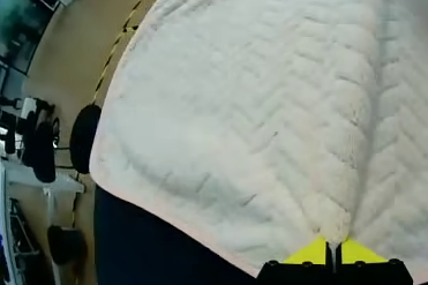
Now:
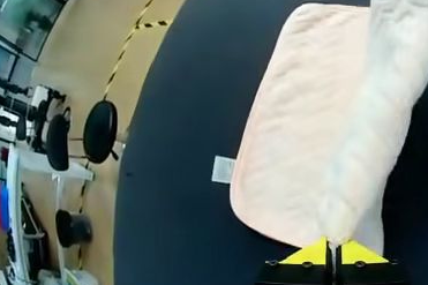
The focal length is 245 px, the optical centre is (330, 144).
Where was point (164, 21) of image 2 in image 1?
hidden
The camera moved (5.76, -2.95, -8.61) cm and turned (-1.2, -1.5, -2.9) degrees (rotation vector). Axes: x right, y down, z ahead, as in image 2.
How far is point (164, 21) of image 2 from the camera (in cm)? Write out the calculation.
Match in image 1: hidden, so can't triangulate
Depth ~ 125.9 cm
